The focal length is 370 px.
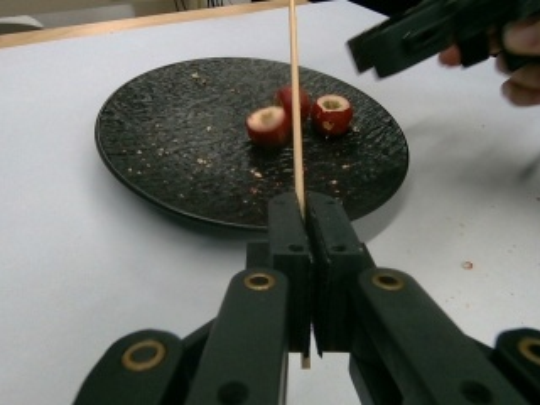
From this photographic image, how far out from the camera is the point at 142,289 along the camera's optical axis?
6.78 inches

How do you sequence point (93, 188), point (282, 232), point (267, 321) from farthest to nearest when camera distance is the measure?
point (93, 188), point (282, 232), point (267, 321)

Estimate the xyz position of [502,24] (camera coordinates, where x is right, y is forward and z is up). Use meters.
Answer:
(0.125, 0.199, 0.096)

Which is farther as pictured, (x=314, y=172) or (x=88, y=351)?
(x=314, y=172)

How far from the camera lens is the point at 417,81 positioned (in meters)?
0.392

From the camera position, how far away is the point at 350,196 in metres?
0.212

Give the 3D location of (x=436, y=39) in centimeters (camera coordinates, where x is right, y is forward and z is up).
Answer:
(8.7, 19.2, 8.5)

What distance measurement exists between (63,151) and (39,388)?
156 millimetres

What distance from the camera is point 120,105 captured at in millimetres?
247

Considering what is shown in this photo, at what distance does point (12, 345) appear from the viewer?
0.146 metres

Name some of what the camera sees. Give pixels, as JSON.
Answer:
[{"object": "thin wooden stick", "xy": [296, 102]}]

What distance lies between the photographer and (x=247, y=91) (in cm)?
30.3

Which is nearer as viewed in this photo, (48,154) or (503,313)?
(503,313)

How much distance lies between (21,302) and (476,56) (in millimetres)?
285

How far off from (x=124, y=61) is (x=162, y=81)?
0.307ft

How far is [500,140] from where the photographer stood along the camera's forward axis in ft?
1.043

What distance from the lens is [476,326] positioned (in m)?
0.179

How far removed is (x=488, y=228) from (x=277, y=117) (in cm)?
15.3
